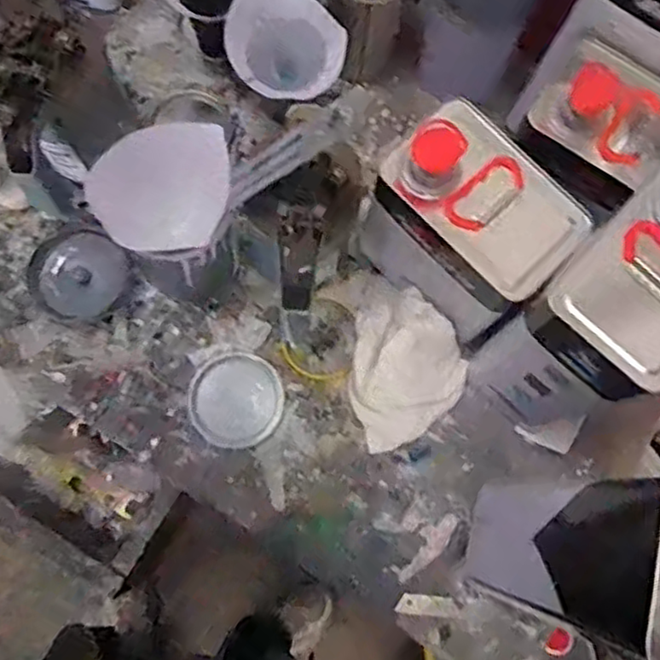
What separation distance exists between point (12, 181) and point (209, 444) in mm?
341

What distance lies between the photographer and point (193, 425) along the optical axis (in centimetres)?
67.9

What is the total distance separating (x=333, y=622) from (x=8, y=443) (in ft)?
2.619

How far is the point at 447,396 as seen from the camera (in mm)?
686

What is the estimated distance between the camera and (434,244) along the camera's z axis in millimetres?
582

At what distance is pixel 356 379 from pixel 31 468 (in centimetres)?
45.1

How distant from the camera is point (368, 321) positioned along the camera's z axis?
685 mm

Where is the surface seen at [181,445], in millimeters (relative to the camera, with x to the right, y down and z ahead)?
(-149, 116, 679)

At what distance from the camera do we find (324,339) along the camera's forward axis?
0.715 metres

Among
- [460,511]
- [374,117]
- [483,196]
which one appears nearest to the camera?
[483,196]

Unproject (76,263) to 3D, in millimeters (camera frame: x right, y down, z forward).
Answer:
(-254, -66, 676)

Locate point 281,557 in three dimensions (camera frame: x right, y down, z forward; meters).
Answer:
(-0.050, 0.237, 0.704)

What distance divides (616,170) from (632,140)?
0.029 m

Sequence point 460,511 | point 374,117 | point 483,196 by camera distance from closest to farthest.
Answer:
point 483,196, point 460,511, point 374,117

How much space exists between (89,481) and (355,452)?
37.5cm

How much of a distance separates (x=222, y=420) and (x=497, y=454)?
28.1 centimetres

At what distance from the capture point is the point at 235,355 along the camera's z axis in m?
0.686

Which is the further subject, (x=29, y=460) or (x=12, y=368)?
(x=29, y=460)

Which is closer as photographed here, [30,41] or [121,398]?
[30,41]

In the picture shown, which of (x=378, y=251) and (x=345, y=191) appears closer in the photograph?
(x=345, y=191)

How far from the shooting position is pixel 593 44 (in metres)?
0.586

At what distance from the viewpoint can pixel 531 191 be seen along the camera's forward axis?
55.9 cm

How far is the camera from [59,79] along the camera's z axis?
0.587 meters
